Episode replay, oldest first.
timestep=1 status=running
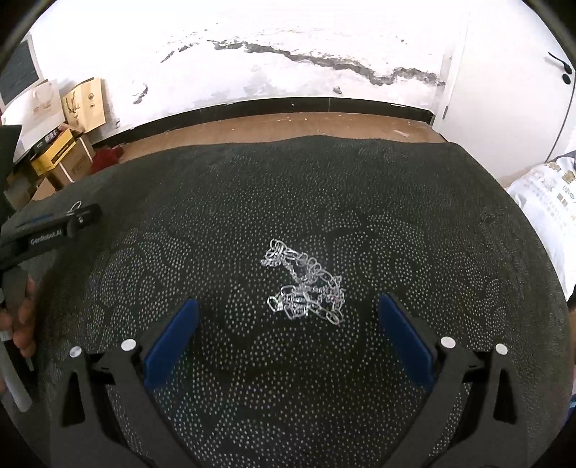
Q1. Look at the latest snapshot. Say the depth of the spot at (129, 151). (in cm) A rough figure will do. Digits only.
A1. 108

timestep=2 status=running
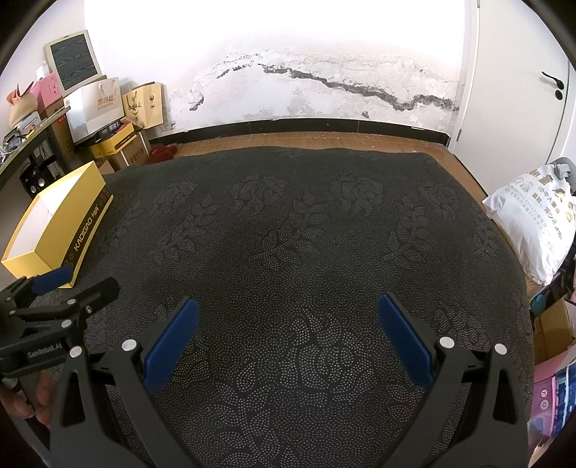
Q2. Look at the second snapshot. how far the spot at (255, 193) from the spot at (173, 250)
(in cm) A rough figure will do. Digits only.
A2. 16

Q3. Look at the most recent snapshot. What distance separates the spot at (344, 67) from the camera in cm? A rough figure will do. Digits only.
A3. 111

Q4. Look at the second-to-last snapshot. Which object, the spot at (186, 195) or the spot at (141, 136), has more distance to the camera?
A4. spot at (141, 136)

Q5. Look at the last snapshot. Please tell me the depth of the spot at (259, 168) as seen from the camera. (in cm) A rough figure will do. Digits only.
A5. 40

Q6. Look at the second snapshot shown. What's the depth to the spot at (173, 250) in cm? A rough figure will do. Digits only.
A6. 28

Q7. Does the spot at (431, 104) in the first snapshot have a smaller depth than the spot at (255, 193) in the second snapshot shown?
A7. Nope

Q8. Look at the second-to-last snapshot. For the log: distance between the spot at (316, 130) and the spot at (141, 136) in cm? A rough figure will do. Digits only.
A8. 116

